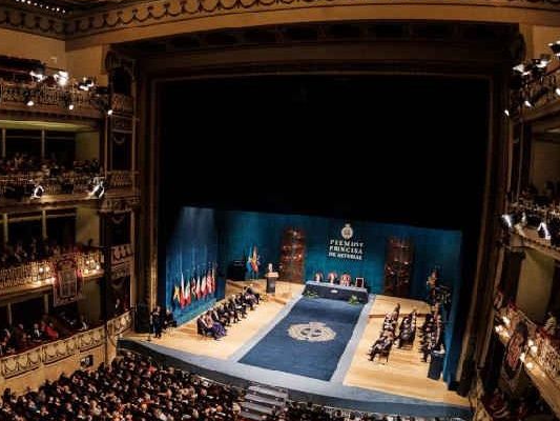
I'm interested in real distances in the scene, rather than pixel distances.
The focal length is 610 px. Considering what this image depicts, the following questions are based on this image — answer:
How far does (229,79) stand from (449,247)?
13.0m

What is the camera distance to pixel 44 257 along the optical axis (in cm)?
1809

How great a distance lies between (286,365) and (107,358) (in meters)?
5.77

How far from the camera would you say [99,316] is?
20313 mm

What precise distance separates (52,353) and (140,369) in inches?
104

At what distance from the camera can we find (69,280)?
18.0 m

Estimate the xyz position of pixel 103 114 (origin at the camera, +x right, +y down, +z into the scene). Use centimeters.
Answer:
(-579, -314, 1916)

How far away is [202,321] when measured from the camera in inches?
881

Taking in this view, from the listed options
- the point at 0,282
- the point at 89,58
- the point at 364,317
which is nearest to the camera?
the point at 0,282

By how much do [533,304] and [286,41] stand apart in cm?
995

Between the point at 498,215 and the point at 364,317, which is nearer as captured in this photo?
the point at 498,215

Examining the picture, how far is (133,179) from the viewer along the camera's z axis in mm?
20843

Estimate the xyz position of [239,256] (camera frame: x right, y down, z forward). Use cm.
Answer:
(-214, 224, 3019)

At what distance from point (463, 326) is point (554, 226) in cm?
794

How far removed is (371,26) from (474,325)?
8.88 m

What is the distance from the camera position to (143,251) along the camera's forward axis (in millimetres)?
21370

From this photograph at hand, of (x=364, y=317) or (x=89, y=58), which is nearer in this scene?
(x=89, y=58)

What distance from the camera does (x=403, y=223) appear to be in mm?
19049

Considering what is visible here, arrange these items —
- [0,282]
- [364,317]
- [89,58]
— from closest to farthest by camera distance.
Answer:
[0,282], [89,58], [364,317]

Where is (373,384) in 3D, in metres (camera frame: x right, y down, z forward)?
(2.59, 5.09, 18.93)

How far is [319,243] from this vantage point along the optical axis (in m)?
30.1

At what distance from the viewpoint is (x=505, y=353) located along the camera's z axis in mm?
16020

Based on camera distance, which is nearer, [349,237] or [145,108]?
[145,108]
